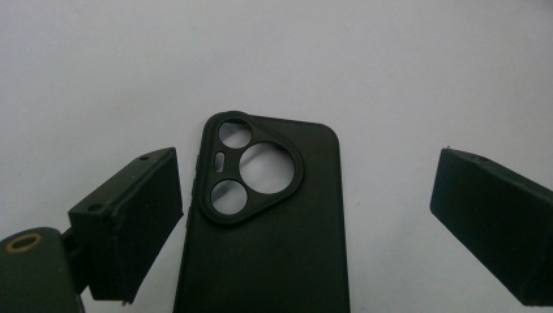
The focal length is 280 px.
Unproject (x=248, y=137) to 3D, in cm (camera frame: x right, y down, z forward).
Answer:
(-1.7, -1.1, 16.8)

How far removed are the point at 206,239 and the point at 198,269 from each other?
0.01m

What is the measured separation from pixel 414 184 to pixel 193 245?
0.434 ft

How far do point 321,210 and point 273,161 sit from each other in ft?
0.13

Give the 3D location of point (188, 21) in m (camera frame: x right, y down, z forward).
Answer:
(-0.063, -0.097, 0.202)

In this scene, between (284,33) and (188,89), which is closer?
(188,89)

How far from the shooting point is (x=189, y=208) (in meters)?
0.14

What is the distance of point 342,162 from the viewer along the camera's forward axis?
0.17 meters

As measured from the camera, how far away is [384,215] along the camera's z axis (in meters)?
0.16

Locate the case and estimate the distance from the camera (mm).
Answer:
(266, 222), 140 mm

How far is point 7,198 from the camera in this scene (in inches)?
5.30

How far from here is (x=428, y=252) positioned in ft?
0.51

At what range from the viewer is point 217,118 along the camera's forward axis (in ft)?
0.52

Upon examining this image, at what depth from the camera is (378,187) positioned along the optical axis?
169mm

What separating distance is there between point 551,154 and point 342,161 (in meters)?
0.16

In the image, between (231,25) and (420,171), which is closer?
(420,171)

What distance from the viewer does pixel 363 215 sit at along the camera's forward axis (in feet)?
0.52
